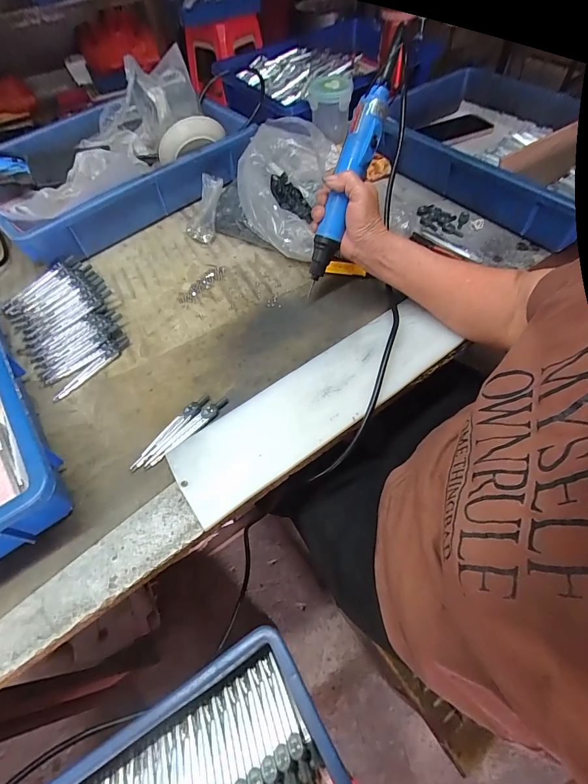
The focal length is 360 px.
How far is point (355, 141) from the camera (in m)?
0.400
